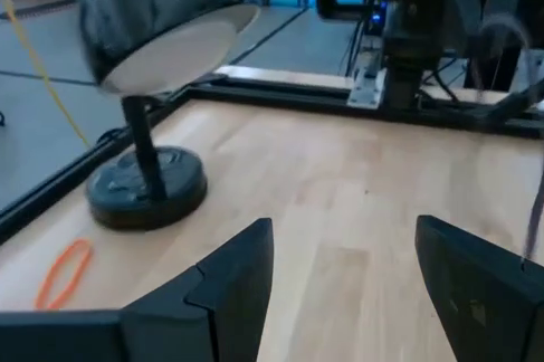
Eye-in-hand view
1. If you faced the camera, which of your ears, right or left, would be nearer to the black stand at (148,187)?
right
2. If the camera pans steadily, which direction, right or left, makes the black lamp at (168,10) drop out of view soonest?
right
